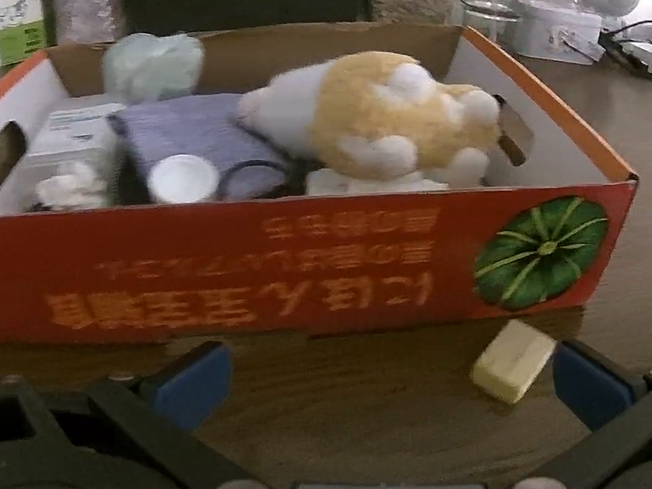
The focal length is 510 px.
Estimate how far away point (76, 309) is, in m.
0.170
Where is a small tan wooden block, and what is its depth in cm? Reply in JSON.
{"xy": [519, 351], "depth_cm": 19.2}
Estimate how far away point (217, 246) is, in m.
0.165
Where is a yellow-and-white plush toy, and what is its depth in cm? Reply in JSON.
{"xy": [372, 115], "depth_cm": 21.3}
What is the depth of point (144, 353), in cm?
18.9
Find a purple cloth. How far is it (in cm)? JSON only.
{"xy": [191, 124], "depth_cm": 25.0}
